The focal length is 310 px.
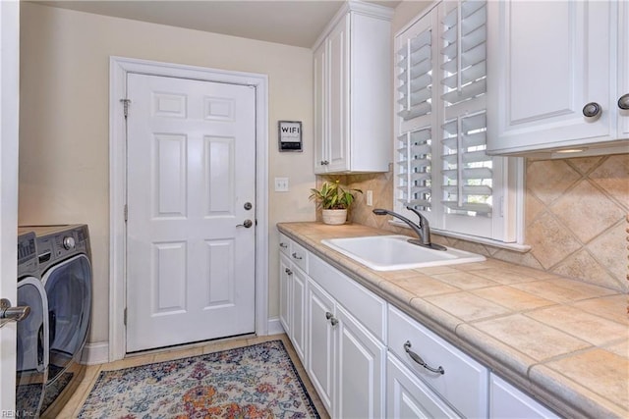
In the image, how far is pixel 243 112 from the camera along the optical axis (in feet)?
7.85

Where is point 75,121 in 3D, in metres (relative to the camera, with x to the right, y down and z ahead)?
(-1.57, -0.58, 2.03)

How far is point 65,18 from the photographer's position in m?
2.00

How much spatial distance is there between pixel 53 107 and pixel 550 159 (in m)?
2.70

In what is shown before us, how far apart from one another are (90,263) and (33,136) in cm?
87

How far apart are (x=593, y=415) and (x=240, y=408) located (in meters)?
1.65

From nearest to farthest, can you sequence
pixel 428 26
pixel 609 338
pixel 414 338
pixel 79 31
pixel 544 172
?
pixel 609 338 < pixel 414 338 < pixel 544 172 < pixel 428 26 < pixel 79 31

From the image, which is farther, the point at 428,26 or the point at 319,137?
the point at 319,137

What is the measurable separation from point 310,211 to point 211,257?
0.86 m

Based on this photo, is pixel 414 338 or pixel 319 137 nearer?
pixel 414 338

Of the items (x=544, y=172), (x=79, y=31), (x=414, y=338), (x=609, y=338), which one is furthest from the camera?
(x=79, y=31)

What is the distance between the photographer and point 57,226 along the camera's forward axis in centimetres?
195

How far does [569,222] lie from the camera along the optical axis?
1026 mm

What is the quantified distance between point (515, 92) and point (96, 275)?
252 centimetres

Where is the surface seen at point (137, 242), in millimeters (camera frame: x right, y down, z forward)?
(-1255, 236, 2184)

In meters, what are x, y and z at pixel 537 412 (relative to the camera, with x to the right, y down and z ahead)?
(0.39, 0.36, 0.54)

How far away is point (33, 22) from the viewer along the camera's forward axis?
76.3 inches

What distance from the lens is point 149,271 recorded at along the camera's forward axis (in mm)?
2219

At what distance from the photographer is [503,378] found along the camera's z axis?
60 cm

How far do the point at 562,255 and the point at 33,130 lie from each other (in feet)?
9.32

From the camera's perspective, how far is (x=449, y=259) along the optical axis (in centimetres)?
126

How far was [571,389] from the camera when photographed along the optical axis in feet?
1.54

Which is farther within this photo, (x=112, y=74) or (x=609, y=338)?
(x=112, y=74)
